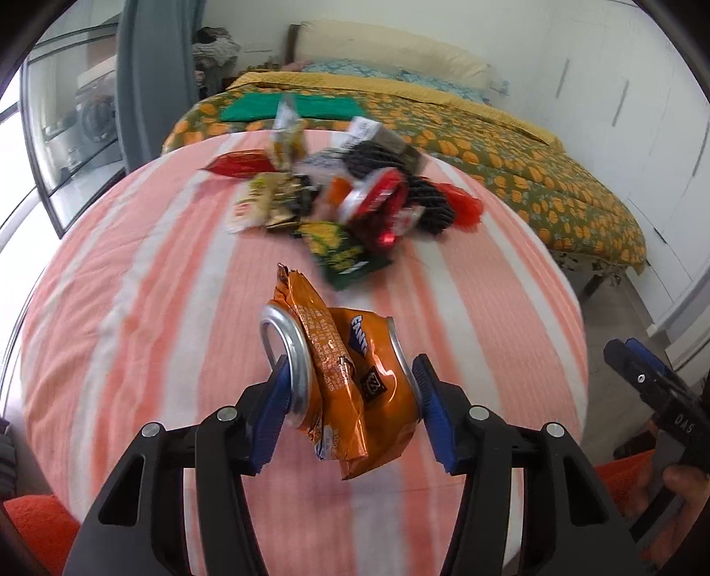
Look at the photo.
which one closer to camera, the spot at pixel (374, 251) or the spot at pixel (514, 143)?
spot at pixel (374, 251)
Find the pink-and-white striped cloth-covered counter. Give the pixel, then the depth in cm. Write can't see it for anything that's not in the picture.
(133, 310), 16 centimeters
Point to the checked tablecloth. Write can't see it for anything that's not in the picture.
can't see it
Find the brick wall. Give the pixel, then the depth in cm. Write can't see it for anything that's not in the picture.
can't see it
